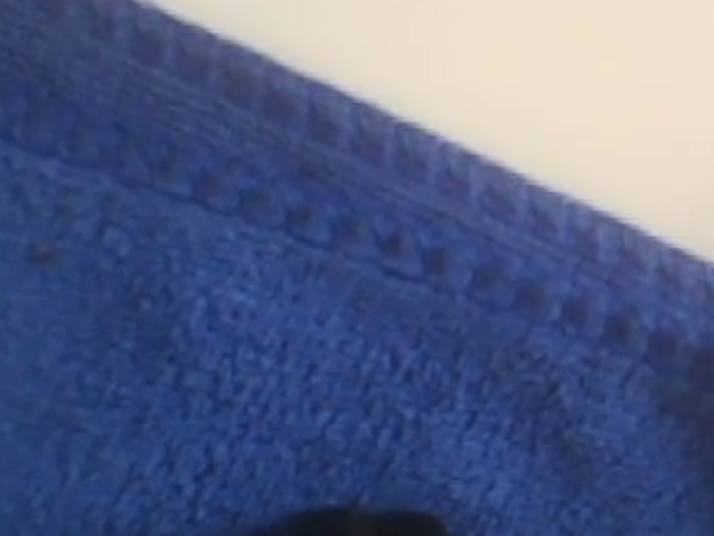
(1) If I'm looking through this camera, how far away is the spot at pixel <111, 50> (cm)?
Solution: about 12.1 cm
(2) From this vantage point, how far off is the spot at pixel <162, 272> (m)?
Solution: about 0.119 m
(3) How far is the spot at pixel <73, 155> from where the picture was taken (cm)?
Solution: about 11.9 cm
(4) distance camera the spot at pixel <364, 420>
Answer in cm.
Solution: about 12.0 cm
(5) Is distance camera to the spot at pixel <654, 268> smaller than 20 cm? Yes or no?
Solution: yes
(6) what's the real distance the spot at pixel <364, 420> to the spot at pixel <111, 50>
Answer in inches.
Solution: about 1.8 in
